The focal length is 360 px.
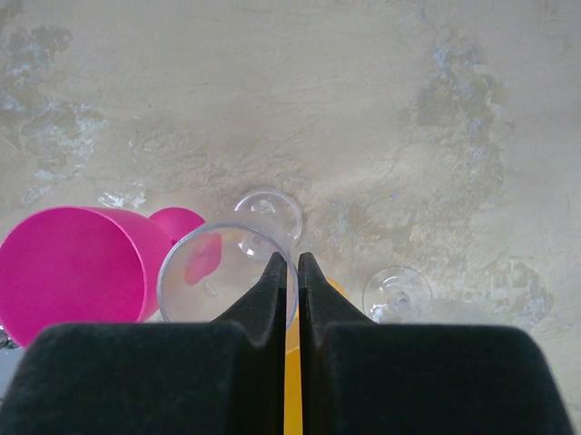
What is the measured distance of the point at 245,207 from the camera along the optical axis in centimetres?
34.7

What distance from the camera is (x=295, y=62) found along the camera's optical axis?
1.113 feet

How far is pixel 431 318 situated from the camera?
1.162 feet

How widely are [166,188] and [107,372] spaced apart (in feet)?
1.10

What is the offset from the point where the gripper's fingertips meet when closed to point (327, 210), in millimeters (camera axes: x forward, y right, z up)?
(198, 31, 27)

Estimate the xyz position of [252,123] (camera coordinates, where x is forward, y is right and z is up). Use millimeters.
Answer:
(342, -42, 95)

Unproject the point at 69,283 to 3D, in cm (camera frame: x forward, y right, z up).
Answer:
(21.7, -14.0, -3.7)

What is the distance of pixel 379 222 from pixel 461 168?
9.7cm

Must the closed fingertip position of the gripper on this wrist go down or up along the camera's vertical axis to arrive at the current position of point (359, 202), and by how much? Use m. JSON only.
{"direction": "up", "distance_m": 0.035}

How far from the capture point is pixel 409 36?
33.9 cm

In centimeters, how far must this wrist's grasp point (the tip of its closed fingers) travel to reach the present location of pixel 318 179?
20.5

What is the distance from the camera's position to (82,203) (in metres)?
0.34

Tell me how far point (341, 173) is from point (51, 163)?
0.28 meters

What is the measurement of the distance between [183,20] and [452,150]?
28.7 centimetres

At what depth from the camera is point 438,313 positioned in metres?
0.35

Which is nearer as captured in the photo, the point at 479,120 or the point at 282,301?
the point at 282,301

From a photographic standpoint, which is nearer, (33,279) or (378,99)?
(33,279)

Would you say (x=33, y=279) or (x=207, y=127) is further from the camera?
(x=207, y=127)

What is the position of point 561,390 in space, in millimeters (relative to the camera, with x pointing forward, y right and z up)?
(359, 270, -171)

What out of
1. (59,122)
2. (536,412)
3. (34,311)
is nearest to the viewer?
(536,412)

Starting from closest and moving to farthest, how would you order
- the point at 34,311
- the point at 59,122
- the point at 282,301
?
the point at 282,301 < the point at 34,311 < the point at 59,122

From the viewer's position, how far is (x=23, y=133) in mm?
340

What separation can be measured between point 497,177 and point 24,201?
1.521ft

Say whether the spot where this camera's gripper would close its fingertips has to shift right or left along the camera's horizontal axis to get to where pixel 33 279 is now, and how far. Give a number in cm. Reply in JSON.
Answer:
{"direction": "left", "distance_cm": 14.9}

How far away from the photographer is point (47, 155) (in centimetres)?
34.1

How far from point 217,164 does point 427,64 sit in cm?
22.4

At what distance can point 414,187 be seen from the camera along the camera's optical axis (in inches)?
13.66
